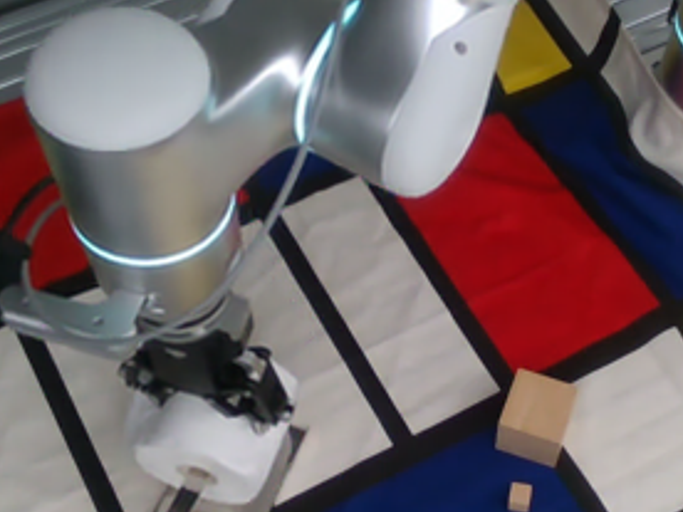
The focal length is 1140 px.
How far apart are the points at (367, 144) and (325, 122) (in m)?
0.03
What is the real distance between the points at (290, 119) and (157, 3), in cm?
11.1
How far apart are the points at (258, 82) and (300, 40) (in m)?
0.04
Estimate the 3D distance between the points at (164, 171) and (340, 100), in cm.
10.7
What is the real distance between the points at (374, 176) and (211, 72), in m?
0.12
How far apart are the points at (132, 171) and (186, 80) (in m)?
0.06
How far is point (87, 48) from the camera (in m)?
0.56
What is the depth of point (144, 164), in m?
0.60
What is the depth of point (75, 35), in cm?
56.1
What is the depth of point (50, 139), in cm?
59.4
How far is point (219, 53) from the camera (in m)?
0.61
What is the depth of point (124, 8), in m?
0.57
